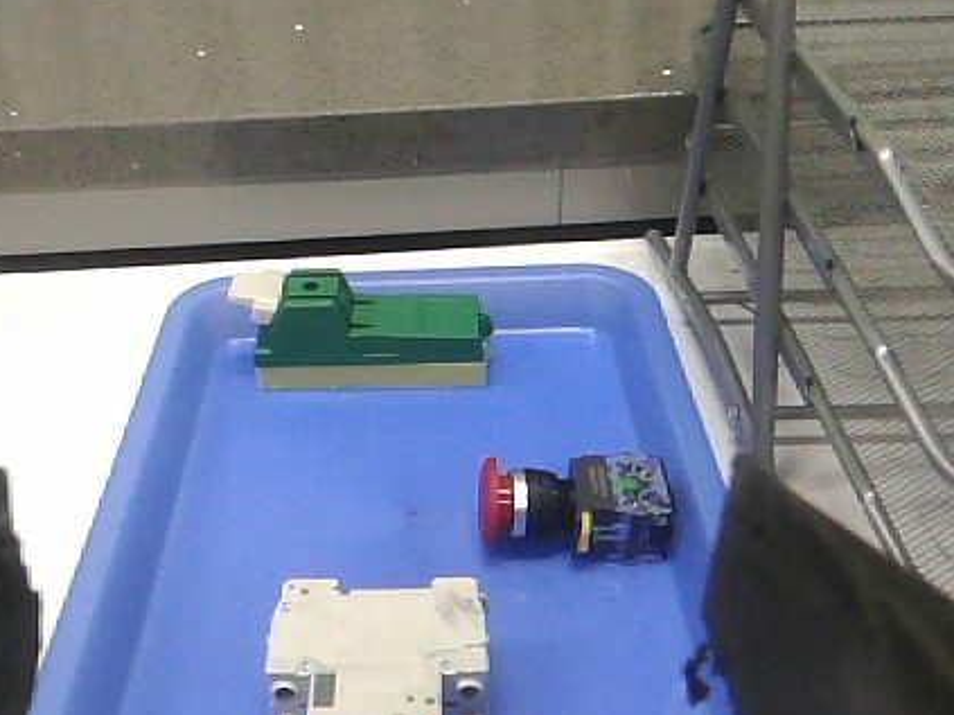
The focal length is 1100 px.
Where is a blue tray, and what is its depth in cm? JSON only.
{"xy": [242, 490], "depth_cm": 50.6}
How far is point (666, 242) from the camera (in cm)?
65.8
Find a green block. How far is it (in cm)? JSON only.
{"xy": [328, 325], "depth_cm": 54.7}
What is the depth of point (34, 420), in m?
0.560
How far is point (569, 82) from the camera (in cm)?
65.0
